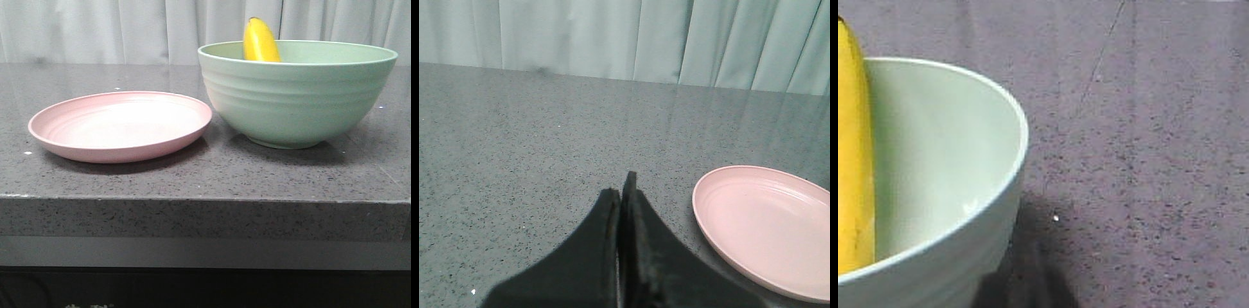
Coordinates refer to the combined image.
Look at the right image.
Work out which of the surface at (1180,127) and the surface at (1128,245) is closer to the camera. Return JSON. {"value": "surface at (1128,245)"}
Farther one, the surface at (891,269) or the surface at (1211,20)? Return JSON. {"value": "surface at (1211,20)"}
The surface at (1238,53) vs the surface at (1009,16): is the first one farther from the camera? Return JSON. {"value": false}
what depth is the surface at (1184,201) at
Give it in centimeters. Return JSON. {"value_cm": 42.1}
